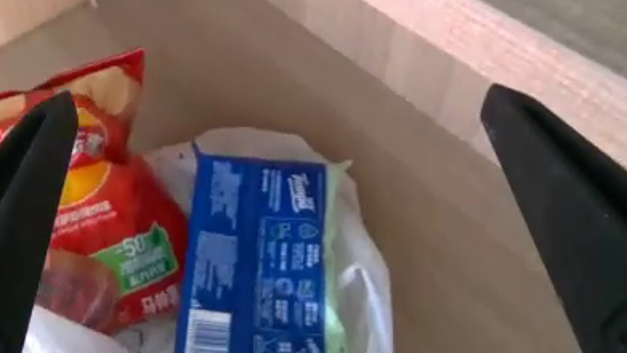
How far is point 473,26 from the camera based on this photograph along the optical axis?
17.9 cm

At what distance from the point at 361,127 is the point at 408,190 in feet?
0.240

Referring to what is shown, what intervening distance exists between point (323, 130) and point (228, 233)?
0.168 metres

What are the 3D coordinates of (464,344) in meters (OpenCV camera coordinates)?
(0.100, 0.112, 0.383)

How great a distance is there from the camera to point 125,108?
0.374m

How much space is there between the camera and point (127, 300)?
1.096ft

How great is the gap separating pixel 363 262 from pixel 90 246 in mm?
178

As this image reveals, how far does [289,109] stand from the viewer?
496mm

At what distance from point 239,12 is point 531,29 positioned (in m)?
0.450

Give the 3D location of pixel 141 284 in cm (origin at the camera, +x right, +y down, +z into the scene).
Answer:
(-11.3, 7.2, 34.1)

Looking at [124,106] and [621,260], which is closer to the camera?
[621,260]

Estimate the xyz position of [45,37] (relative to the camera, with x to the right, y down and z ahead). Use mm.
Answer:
(-290, -150, 525)

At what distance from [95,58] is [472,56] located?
44.1 cm

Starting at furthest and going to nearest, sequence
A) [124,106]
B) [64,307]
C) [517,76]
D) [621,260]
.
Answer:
[124,106], [64,307], [517,76], [621,260]

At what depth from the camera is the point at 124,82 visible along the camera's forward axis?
14.76 inches

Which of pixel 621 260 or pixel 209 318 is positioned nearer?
pixel 621 260

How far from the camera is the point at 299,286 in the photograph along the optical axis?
0.346 m

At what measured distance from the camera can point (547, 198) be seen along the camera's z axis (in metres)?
0.105

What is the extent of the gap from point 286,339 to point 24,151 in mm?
261

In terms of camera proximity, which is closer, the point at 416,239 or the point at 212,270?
the point at 212,270

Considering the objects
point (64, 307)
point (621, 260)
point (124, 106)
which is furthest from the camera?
point (124, 106)

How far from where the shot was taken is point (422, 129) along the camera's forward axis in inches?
19.01

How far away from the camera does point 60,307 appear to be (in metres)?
0.303
